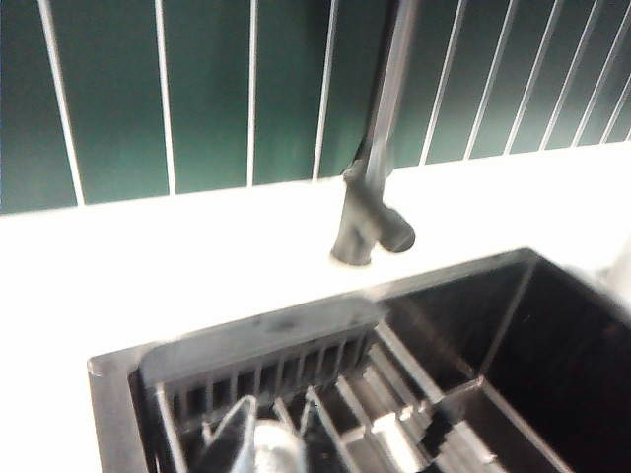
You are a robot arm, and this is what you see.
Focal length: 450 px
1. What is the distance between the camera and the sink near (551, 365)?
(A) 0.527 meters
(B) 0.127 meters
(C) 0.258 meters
A
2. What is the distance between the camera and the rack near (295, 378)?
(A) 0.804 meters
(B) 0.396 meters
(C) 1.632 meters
B
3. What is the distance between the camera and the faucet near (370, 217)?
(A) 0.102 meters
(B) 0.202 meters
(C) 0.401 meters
C
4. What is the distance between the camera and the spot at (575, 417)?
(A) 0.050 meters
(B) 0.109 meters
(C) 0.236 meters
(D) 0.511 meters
D
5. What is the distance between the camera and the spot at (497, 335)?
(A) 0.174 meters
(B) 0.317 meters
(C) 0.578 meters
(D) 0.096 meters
C
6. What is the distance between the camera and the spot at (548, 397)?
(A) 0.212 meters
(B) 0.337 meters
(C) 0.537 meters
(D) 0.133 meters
C
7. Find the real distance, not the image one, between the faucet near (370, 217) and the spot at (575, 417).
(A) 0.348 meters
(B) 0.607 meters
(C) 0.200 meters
A
